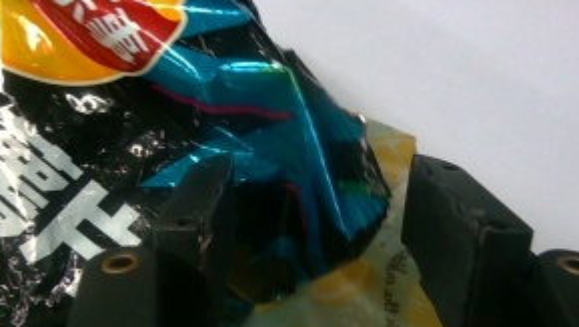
Q: Check which of the spot at (117, 145) and the spot at (347, 55) is farther from the camera.
A: The spot at (347, 55).
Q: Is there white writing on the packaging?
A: Yes, there are large white characters on the black part.
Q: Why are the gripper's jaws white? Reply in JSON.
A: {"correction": "The gripper's jaws are black, not white."}
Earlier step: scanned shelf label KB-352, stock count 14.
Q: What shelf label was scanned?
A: KB-352
Q: Determine whether the shiny blue-and-black crisp bag at (85, 101) is positioned at a distance of less than 140 millimetres from the camera.
A: Yes.
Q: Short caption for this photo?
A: Shiny snack packets near gripper jaws
